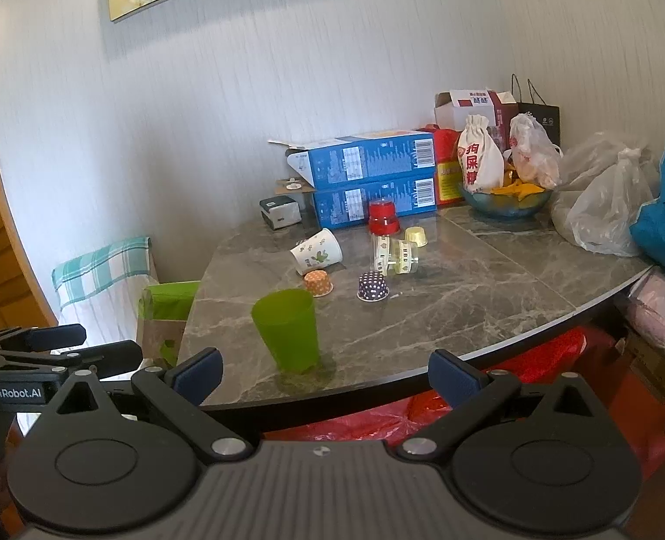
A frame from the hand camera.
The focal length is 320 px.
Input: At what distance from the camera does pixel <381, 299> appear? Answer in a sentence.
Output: That's 468 mm.
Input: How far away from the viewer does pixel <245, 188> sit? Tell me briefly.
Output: 937 mm or so.
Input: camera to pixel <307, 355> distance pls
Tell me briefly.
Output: 356 mm or so.
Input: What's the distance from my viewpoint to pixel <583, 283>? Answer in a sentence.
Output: I'd estimate 389 mm.
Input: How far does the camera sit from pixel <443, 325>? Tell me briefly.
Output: About 389 mm.
